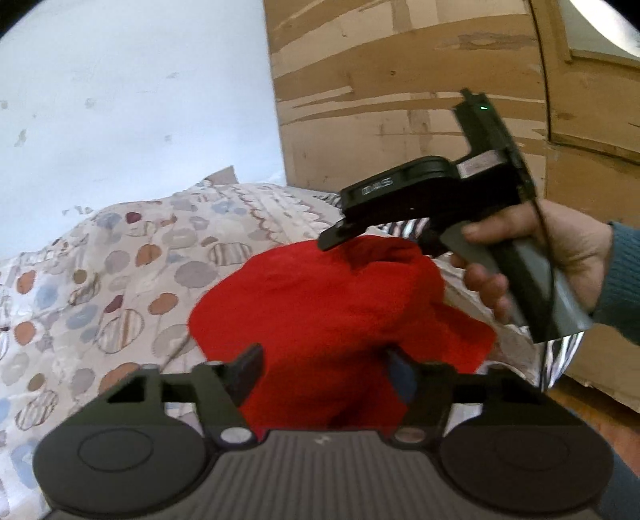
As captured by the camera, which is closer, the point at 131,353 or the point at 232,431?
the point at 232,431

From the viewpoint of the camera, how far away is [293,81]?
1.20m

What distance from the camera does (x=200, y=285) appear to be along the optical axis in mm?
424

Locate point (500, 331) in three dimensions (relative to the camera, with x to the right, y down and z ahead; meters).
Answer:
(0.180, 0.054, 0.262)

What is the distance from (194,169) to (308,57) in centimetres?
75.8

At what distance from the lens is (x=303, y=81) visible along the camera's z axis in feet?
3.75

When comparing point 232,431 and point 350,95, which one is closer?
point 232,431

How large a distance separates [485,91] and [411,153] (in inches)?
13.34

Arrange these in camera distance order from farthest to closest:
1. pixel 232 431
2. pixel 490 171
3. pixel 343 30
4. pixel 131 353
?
pixel 343 30
pixel 131 353
pixel 490 171
pixel 232 431

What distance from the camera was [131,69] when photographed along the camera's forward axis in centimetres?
91.4

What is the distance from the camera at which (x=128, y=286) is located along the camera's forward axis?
41.9cm

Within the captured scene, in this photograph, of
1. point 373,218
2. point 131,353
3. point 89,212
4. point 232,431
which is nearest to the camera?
point 232,431

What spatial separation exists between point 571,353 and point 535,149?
51.3cm

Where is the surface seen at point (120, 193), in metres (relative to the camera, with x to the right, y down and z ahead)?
(-0.958, -0.397, 1.115)

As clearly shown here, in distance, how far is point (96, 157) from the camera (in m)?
0.98

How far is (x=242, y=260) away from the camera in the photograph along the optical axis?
0.50 meters

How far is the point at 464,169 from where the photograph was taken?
0.17 m

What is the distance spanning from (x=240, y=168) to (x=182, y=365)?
1.35 metres

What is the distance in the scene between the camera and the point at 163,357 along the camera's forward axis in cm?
29.3

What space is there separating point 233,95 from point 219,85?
94 mm

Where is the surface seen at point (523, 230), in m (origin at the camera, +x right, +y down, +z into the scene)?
(0.129, -0.031, 0.160)

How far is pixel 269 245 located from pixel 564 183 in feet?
2.29
